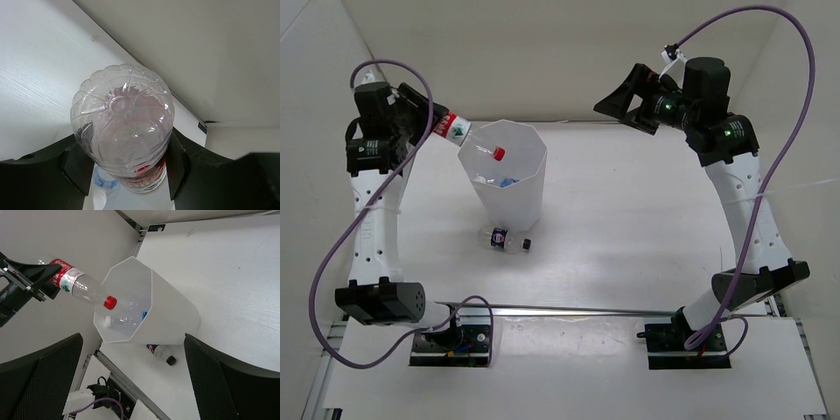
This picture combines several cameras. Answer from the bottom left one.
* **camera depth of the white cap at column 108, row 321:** 19 inches.
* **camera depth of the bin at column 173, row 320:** 17 inches.
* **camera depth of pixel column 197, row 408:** 20 inches.
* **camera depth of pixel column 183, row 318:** 18 inches.
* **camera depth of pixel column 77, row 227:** 29 inches.
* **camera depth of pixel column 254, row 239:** 20 inches.
